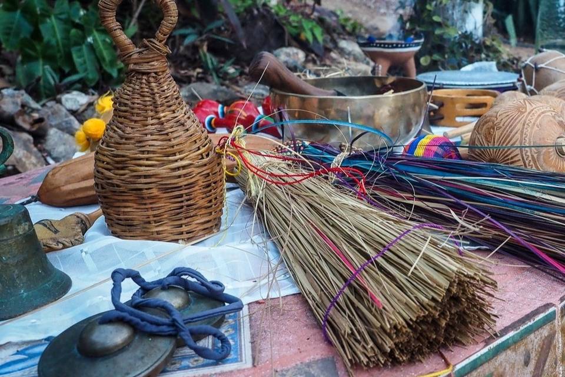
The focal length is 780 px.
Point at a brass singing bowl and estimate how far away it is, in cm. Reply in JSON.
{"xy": [356, 110], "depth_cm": 113.4}
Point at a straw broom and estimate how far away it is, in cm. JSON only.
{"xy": [387, 286], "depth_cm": 79.5}
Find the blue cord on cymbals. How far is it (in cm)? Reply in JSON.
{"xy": [173, 313], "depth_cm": 78.4}
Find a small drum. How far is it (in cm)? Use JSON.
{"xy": [471, 80], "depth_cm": 149.9}
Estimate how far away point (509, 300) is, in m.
0.870
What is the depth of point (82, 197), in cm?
110.6
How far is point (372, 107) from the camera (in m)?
1.134
